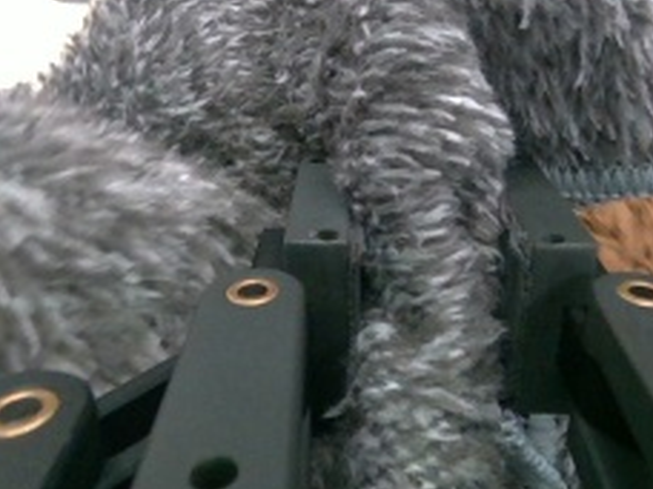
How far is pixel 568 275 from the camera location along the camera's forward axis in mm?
79

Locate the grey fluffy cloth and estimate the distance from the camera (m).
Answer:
(413,81), 0.088 m

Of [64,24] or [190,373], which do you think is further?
[64,24]

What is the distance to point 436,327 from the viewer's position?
0.085 meters

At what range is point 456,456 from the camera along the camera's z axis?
0.081m

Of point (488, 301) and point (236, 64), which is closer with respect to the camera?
point (488, 301)

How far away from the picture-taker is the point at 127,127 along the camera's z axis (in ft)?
0.392

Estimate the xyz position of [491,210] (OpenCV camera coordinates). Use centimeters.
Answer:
(2.4, -0.5, 8.7)

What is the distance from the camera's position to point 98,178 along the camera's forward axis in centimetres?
10.5

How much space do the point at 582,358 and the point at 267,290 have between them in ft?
0.131

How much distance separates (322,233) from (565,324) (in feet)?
0.113

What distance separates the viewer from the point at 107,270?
10.1cm

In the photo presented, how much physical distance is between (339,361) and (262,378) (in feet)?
0.083

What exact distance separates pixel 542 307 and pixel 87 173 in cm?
7.5

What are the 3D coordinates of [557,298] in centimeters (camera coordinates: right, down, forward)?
(3.0, 0.7, 8.0)

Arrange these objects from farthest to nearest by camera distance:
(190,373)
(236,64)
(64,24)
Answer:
(64,24), (236,64), (190,373)

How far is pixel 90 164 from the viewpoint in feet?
0.346

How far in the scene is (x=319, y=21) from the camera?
105 mm
